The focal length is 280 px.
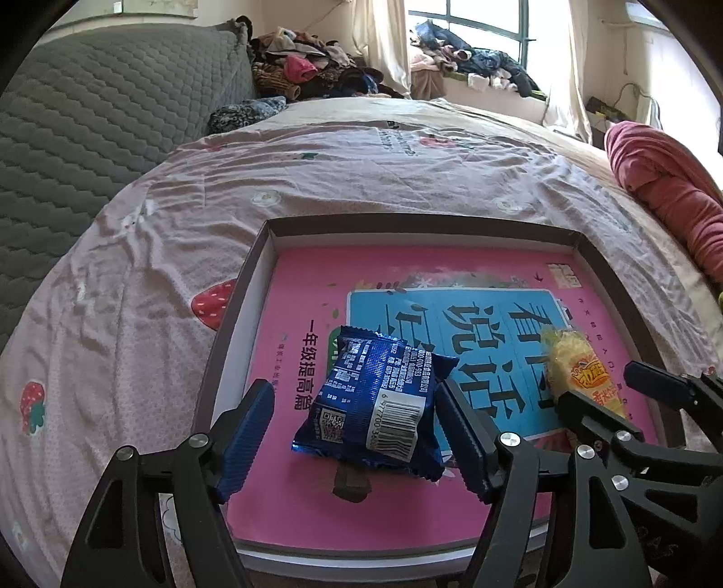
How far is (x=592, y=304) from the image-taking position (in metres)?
0.180

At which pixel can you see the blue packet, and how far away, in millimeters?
(375, 407), 116 millimeters

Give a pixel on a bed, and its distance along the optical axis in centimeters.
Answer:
(362, 172), 31.5 centimeters

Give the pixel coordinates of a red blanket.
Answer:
(669, 195)

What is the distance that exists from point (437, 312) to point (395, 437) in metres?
0.097

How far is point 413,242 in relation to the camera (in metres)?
0.222

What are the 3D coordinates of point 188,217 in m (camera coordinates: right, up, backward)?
(-0.201, 0.111, -0.276)

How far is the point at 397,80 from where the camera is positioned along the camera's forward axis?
4.950 ft

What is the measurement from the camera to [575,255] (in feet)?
0.697

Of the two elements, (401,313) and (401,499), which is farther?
(401,313)

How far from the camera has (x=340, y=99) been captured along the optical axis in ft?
3.386

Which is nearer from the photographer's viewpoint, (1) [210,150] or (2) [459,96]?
(1) [210,150]

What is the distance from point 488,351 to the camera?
0.160m

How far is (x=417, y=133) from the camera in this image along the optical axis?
0.473 metres

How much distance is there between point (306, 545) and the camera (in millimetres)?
95

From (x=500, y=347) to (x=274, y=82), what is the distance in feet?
5.019

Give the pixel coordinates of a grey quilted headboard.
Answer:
[91, 113]

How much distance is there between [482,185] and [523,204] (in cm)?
5.8

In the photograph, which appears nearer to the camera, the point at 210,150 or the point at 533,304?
the point at 533,304

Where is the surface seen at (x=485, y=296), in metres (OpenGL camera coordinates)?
(0.094, 0.010, -0.190)

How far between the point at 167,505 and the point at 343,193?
12.13 inches
